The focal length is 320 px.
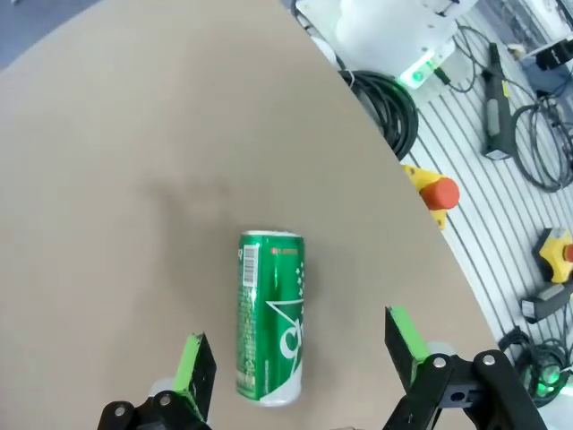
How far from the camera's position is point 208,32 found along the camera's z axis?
0.28 meters

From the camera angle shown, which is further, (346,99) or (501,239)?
(501,239)

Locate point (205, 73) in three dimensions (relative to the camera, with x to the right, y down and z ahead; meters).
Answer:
(-0.077, -0.140, 0.279)

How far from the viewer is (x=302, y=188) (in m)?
0.29

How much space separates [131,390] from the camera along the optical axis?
24.3cm

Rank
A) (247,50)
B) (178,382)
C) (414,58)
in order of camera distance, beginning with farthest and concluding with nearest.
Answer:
(414,58) → (247,50) → (178,382)

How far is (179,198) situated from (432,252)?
24.9 centimetres

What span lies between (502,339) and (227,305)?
0.49m

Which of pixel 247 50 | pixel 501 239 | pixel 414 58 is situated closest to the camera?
pixel 247 50

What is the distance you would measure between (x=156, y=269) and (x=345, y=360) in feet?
0.62

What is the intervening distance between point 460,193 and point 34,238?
0.56m

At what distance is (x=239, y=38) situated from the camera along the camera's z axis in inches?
11.34

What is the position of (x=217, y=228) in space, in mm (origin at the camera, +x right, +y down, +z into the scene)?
(-60, 7, 271)

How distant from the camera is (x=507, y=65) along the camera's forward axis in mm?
504

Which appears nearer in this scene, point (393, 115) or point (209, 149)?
point (209, 149)

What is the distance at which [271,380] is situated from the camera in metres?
0.22

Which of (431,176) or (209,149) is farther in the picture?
(431,176)

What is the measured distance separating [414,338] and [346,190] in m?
0.20

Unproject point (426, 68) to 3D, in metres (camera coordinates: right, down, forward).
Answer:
(0.202, -0.221, 0.405)

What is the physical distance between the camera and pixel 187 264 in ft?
0.87

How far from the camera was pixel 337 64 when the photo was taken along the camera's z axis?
1.350ft

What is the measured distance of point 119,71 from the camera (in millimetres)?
264

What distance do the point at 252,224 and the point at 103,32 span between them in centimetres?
26.1
